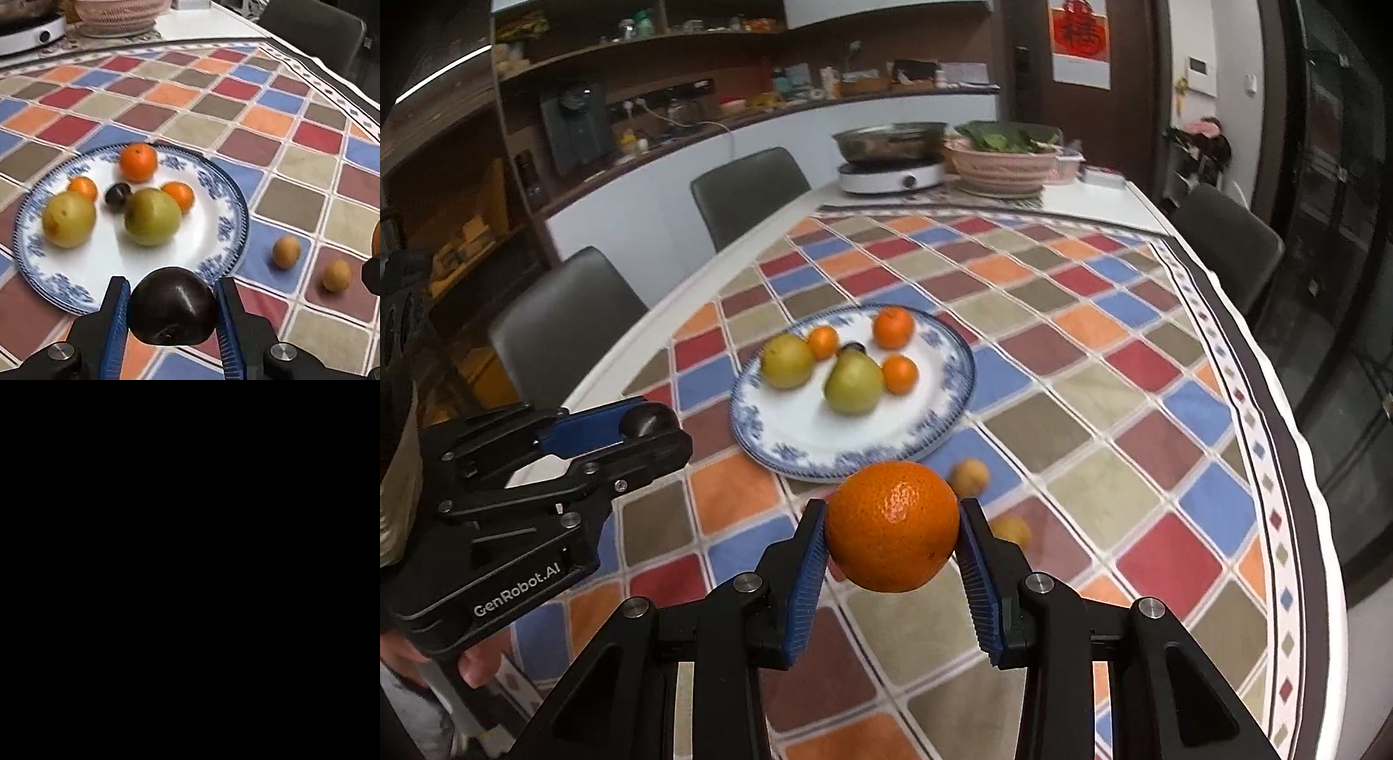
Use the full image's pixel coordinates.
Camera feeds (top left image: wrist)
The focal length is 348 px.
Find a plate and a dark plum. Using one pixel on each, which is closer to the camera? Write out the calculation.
Plate: at (232, 211), depth ≈ 32.0 cm
Dark plum: at (174, 305), depth ≈ 10.1 cm
Comparison: 10.1 < 32.0
Closer to the camera: dark plum
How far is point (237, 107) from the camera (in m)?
0.495
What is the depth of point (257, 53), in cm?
68.4
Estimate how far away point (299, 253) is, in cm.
28.1
